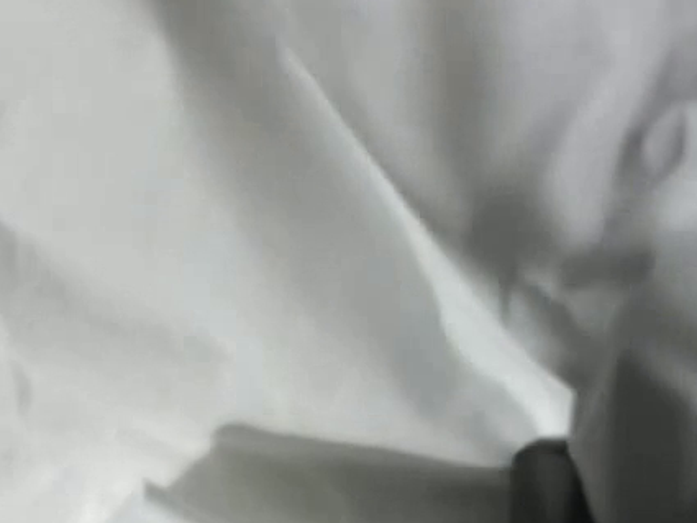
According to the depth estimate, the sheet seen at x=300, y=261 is 15.4 cm from the camera.
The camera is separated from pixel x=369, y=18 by 14.6 cm.
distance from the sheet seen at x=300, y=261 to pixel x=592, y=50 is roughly 4.4 cm
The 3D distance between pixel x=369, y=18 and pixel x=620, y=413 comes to 5.7 cm.
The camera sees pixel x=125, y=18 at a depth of 14.8 cm.
